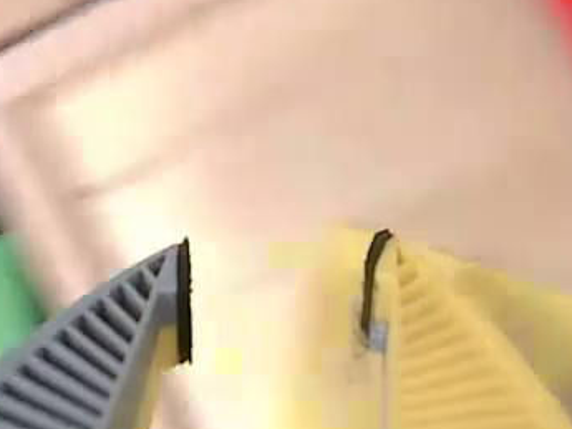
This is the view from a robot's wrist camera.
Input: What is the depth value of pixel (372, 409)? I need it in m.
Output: It's roughly 0.161 metres from the lens.
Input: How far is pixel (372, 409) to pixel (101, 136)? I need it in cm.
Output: Just about 8.0 centimetres.
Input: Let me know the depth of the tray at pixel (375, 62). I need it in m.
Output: I'd say 0.159 metres.
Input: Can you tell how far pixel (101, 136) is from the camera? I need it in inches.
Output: Close to 6.2 inches.
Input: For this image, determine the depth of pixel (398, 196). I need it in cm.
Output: Maybe 16.0 centimetres.
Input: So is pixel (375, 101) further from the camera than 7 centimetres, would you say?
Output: yes
